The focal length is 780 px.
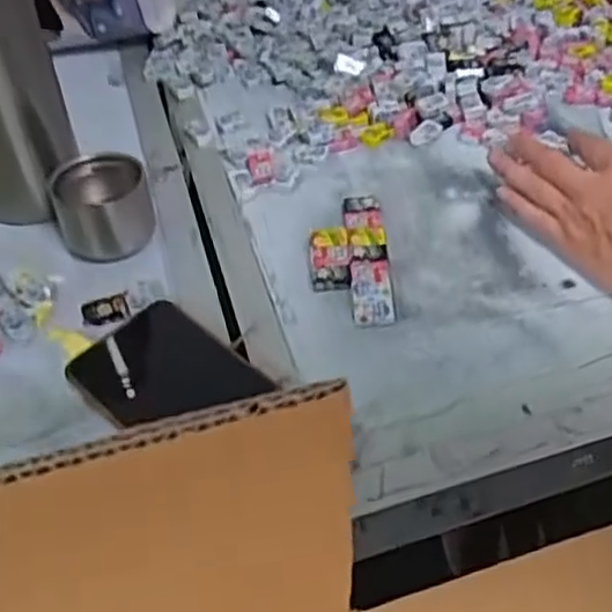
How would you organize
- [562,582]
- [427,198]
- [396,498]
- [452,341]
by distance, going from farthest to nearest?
[427,198], [452,341], [396,498], [562,582]

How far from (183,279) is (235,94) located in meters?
0.226

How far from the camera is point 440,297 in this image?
1.661 feet

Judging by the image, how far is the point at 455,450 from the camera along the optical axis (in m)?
0.429

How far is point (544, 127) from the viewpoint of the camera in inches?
24.69

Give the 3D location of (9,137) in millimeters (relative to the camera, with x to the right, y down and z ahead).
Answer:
(-197, -113, 524)

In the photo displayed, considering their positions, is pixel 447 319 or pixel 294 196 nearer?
pixel 447 319

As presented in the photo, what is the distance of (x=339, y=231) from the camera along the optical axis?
534mm

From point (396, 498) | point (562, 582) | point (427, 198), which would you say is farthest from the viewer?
point (427, 198)

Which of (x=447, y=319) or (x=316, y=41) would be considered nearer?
(x=447, y=319)

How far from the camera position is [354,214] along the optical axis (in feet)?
1.800

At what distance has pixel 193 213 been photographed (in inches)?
22.41

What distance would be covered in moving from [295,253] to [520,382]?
176 millimetres

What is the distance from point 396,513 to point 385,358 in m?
0.097

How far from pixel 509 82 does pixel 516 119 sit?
37 millimetres

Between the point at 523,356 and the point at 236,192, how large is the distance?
248 millimetres

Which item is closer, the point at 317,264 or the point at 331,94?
the point at 317,264

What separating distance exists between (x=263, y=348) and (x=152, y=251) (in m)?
0.115

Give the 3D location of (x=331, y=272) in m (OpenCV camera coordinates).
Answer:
(0.017, -0.022, 0.513)

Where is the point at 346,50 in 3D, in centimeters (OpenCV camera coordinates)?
(3.6, -22.8, 68.0)

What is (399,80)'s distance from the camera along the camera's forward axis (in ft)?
2.071

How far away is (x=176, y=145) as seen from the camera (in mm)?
624

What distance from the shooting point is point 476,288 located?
50.9 centimetres
